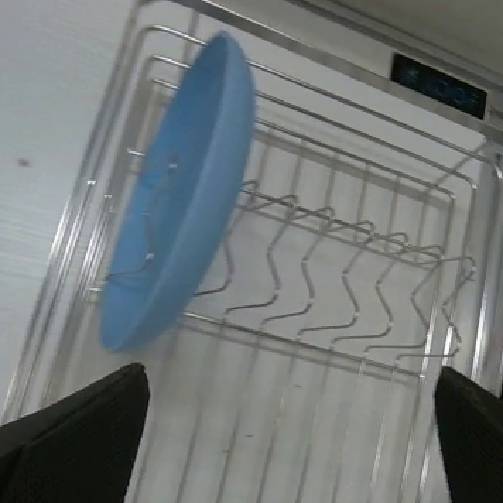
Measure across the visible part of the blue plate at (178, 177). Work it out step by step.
Physical size ≈ 16.6 cm
Opposite edges: (128, 349), (238, 46)
Size in the image = √((238 - 128)² + (349 - 46)²) = 322 px
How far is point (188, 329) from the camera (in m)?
0.433
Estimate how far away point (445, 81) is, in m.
0.541
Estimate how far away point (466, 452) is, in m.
0.114
